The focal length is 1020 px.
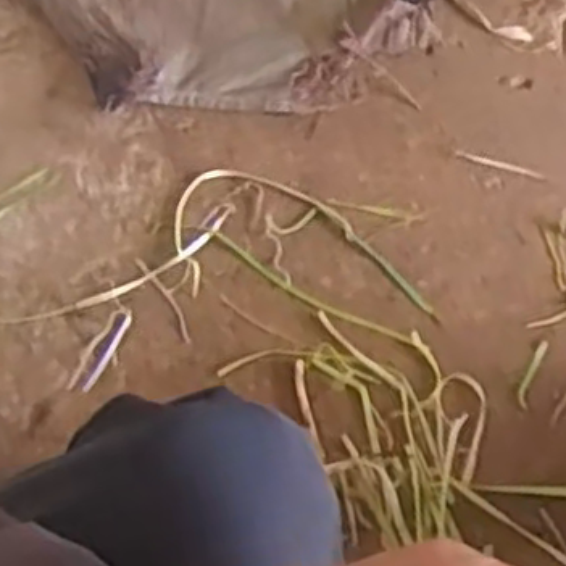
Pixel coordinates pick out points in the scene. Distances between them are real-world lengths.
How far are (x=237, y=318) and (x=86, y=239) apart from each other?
0.593ft

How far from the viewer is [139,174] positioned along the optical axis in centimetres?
107.7

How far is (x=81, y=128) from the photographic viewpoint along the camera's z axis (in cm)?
110.9

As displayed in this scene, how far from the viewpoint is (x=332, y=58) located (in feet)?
3.72

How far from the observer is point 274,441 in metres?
0.41

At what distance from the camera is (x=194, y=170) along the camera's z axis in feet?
3.53

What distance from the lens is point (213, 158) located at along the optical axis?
108.3 centimetres

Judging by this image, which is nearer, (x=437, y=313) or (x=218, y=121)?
(x=437, y=313)

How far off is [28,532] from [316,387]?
1.920ft

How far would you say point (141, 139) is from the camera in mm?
1101

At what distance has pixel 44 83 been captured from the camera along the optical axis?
114.2cm

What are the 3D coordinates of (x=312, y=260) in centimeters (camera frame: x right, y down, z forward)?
(2.9, -2.3, 102.6)

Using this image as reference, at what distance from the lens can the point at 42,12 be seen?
1.20 m

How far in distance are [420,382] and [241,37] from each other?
460 mm

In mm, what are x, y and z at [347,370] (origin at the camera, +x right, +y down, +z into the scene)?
(60, 79, 960)

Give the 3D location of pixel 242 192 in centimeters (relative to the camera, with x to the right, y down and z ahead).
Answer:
(-4.2, -9.4, 105.6)

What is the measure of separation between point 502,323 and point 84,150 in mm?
470

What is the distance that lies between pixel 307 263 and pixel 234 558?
64.9cm

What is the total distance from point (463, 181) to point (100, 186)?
0.38 metres
